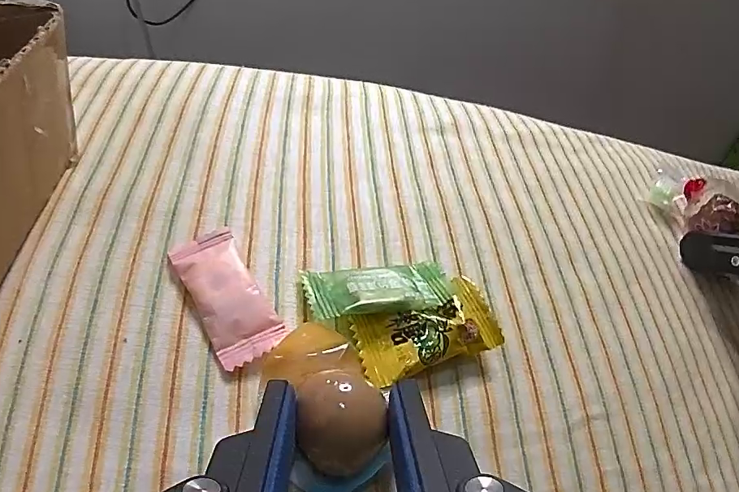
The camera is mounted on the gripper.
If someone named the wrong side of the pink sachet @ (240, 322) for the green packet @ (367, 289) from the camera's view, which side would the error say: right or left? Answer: Left.
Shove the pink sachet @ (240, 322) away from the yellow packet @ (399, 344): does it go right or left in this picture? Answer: Left.
